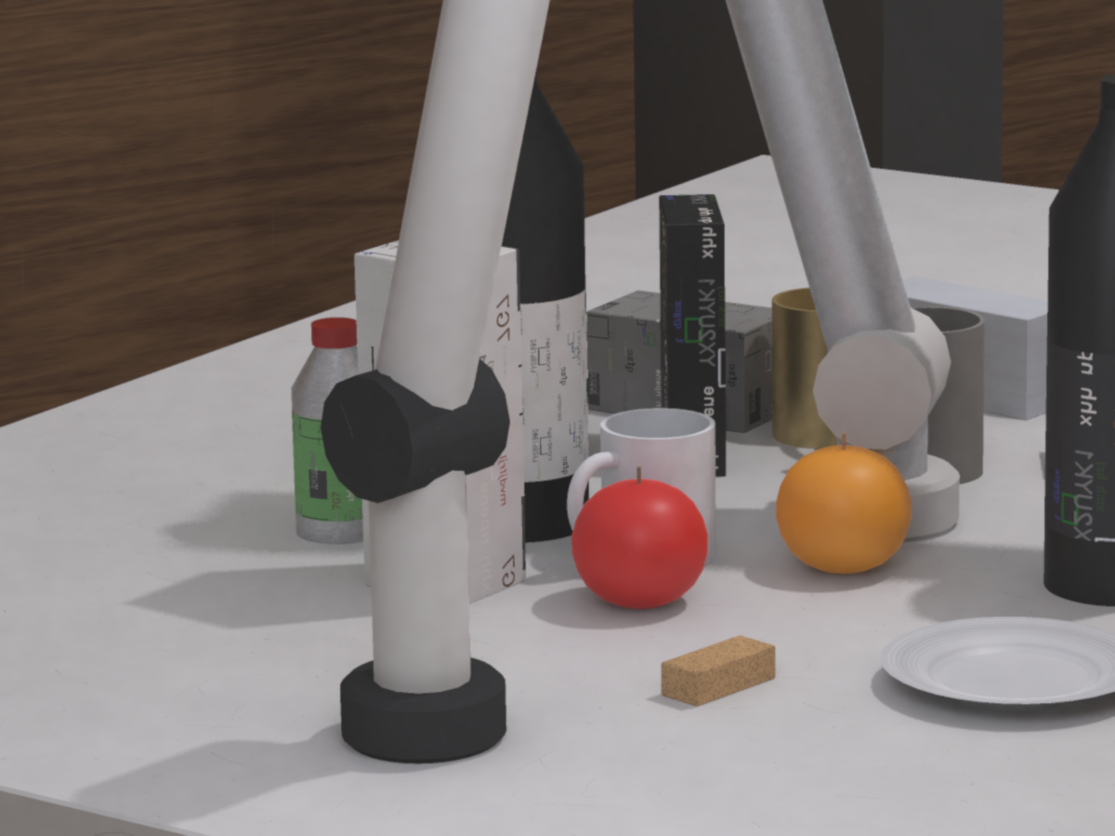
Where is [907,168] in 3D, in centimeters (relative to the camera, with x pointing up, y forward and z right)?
(25.0, 418.4, 35.0)

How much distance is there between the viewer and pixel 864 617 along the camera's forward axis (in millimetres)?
2483

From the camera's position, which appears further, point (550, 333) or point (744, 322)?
point (744, 322)

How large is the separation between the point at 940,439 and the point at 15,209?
9.531ft

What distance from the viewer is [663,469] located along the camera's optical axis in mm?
2553

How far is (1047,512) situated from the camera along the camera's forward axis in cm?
251.5

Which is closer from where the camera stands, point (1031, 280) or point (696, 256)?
point (696, 256)

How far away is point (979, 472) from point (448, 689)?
607mm

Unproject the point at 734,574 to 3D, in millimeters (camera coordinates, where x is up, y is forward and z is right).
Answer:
(-96, 2567, 109)

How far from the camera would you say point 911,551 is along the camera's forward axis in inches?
102.62

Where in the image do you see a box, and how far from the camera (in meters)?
[693, 310], 2.739 meters

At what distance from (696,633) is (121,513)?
45.1cm

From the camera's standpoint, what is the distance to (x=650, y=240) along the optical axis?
11.266 ft

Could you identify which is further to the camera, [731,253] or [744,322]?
[731,253]

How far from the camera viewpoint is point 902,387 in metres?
2.598

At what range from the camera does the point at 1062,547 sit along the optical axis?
8.212 feet

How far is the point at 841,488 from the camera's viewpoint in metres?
2.525

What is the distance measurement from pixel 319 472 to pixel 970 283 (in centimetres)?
80.8
